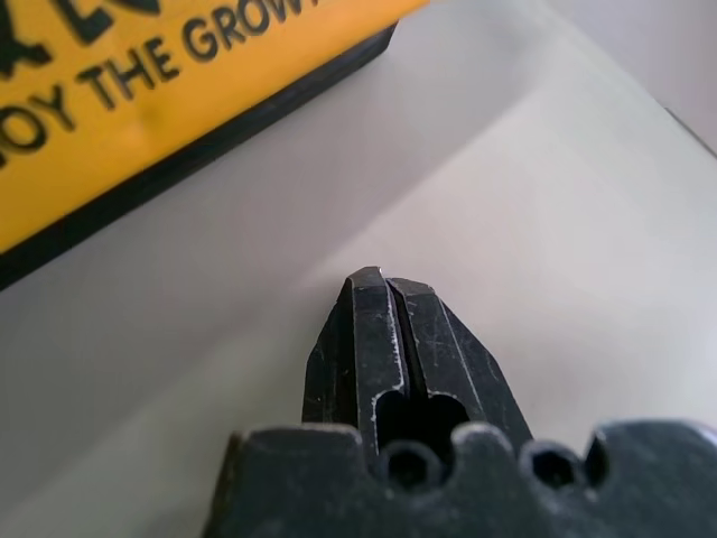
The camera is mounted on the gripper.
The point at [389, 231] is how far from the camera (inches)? The point at [389, 231] sits about 4.5 in away.
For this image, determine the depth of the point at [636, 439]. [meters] Depth: 0.050 m.
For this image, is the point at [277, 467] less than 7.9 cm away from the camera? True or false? True
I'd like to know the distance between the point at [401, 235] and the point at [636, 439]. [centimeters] ~7.4 cm
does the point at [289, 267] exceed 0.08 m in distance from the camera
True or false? True
